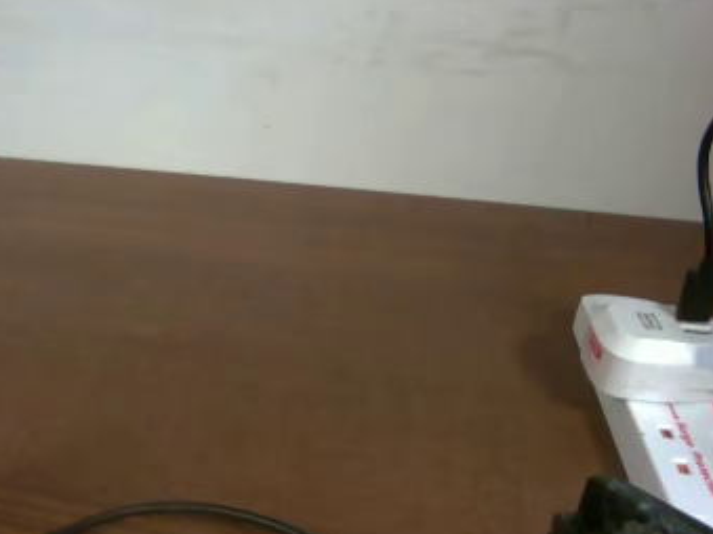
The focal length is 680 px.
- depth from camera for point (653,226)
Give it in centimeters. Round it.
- approximately 63 cm
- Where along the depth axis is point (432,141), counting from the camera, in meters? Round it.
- approximately 0.61 m
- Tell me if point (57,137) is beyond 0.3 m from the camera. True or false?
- true
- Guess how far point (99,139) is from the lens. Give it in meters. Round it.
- approximately 0.61 m
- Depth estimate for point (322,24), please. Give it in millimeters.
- approximately 563 mm
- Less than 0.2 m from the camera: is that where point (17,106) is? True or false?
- false
